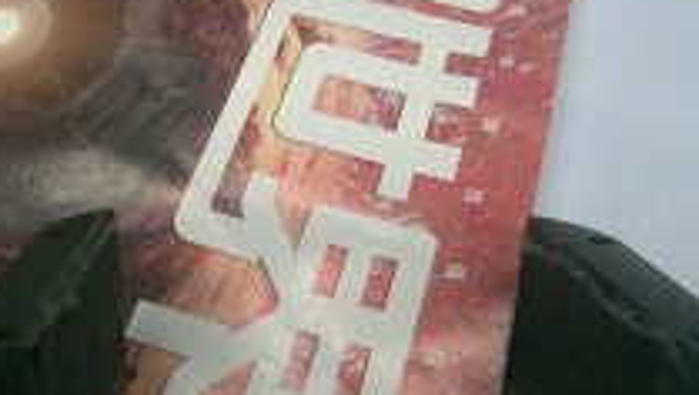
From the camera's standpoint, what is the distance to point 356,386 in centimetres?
8.8

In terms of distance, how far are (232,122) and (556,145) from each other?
58 millimetres

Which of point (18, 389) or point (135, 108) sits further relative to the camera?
point (135, 108)

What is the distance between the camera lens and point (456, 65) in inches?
4.64

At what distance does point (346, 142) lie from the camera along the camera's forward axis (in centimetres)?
10.4

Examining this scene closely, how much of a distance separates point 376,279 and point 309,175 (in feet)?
0.058

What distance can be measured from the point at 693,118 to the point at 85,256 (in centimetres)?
11.1

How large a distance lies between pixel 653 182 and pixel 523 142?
0.114 ft

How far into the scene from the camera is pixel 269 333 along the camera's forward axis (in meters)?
0.089

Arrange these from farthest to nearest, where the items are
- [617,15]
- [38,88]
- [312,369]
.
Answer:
1. [617,15]
2. [38,88]
3. [312,369]

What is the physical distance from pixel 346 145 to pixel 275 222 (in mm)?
16

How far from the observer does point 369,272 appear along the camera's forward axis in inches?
3.69

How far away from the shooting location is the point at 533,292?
90 millimetres

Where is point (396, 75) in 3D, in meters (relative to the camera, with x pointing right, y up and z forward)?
(0.007, 0.018, 0.114)

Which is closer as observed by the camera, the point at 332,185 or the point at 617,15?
the point at 332,185

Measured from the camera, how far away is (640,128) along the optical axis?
0.137 metres

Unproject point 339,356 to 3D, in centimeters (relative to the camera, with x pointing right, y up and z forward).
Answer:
(-0.1, -2.0, 8.9)

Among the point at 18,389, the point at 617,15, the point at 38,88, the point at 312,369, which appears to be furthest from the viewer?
the point at 617,15

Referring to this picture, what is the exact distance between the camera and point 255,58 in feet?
0.377

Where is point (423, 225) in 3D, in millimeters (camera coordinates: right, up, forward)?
(9, -4, 98)

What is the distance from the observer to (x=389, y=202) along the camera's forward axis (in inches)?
3.92

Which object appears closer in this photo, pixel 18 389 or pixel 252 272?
pixel 18 389
